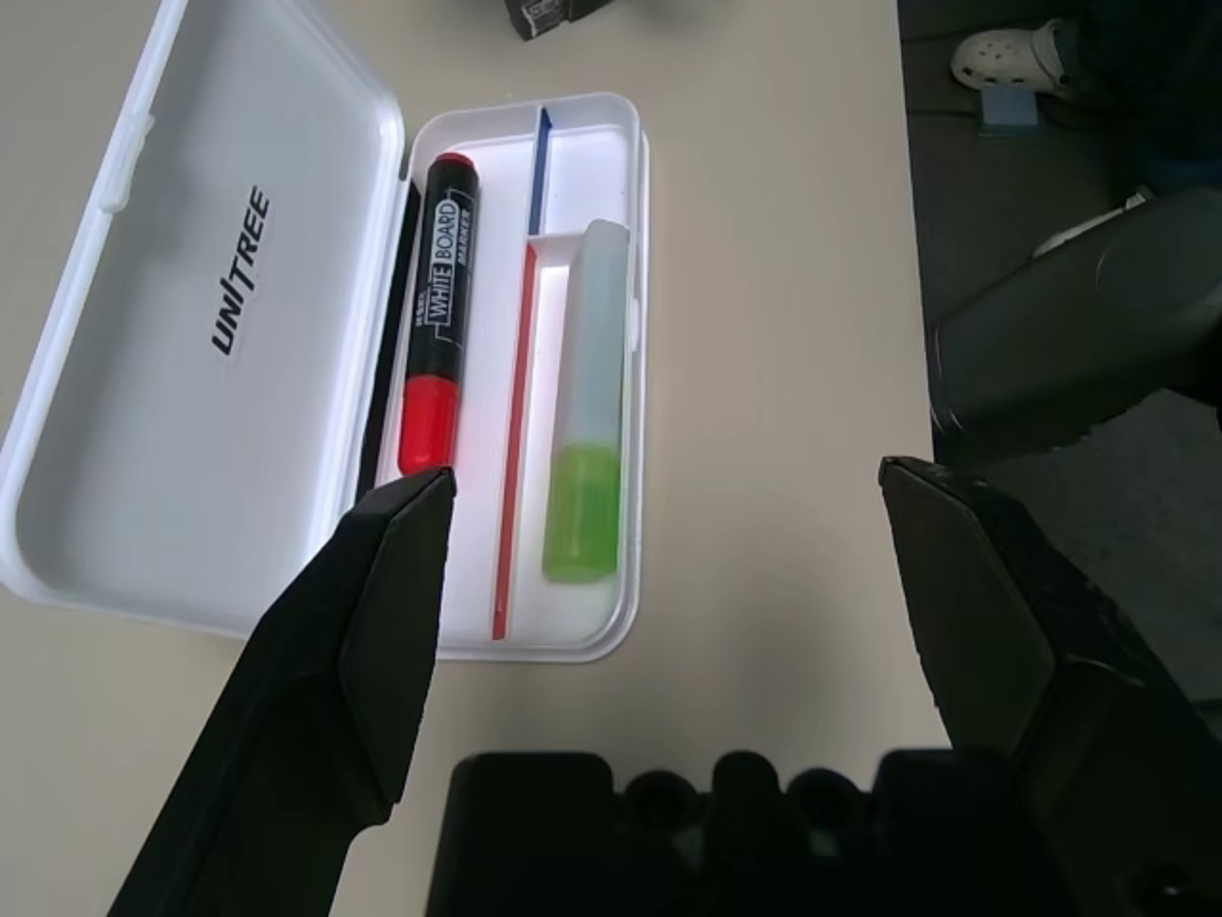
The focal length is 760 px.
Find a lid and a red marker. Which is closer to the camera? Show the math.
Lid: at (180, 453), depth ≈ 18.7 cm
Red marker: at (447, 239), depth ≈ 25.6 cm
Compare the depths: 18.7 < 25.6
Answer: lid
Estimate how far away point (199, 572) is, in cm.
18.8
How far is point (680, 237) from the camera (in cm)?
25.7
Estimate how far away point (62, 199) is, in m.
0.306
